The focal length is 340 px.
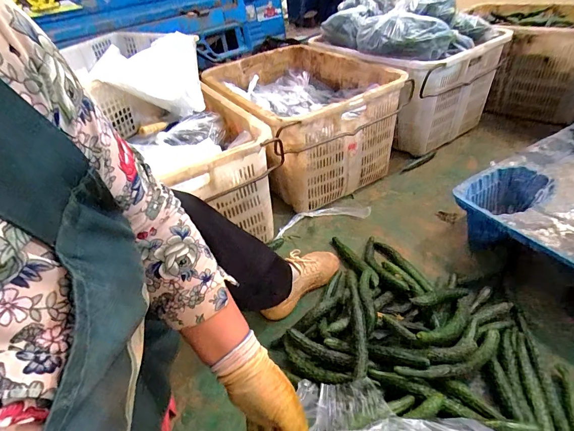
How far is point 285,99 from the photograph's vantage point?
4.221 ft

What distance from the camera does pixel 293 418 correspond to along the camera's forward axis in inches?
14.98

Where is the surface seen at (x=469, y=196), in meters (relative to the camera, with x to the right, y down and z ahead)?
(0.491, -0.052, 0.908)

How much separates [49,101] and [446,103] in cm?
127.2

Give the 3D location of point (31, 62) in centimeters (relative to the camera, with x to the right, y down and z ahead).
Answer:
(-14.4, -8.6, 19.0)

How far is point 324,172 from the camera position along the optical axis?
3.391 feet

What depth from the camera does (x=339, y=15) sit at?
1.288 metres

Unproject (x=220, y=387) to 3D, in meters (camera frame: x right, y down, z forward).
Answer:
(-0.140, 0.360, 0.709)

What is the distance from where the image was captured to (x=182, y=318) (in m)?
0.378

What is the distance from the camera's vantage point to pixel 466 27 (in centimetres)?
117.9

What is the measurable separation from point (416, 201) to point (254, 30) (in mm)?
1142

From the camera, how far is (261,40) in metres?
1.629

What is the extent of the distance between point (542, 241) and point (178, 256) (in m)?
0.743

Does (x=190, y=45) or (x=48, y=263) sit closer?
(x=48, y=263)

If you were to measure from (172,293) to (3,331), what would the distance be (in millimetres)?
208

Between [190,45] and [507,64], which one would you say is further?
[507,64]

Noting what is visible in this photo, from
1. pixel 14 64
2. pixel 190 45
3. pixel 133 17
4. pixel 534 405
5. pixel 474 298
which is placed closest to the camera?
pixel 14 64

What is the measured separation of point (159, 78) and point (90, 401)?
3.779 feet

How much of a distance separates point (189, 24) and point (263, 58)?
0.320 meters

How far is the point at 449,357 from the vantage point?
0.631m

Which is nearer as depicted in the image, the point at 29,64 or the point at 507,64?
the point at 29,64

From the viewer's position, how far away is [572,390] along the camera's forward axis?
611mm

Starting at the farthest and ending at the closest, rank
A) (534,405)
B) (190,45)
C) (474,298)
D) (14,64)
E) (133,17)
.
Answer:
(133,17)
(190,45)
(474,298)
(534,405)
(14,64)
